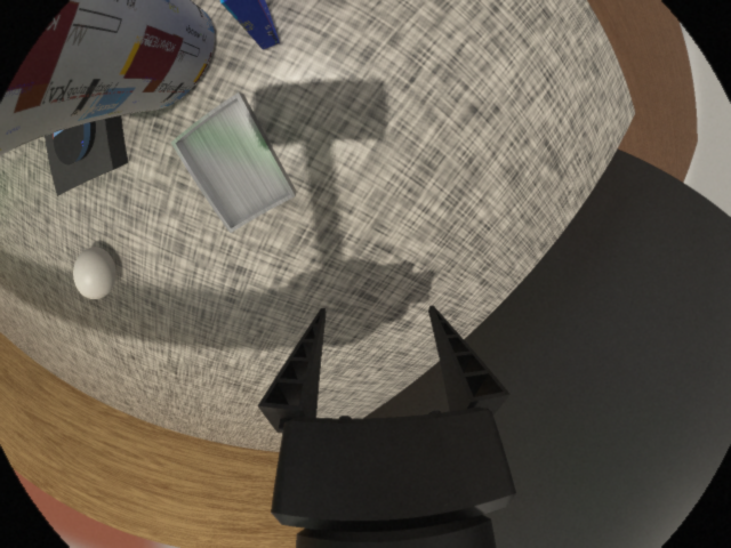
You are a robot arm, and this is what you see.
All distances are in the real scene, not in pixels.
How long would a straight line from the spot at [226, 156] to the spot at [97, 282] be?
133 mm
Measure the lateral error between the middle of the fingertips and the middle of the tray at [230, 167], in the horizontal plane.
124 mm
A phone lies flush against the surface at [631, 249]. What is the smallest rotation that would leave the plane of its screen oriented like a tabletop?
90°
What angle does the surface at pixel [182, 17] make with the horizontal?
90°
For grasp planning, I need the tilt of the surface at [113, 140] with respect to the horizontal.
88°
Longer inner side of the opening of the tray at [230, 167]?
62 mm
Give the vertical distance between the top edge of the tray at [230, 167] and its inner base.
8 mm
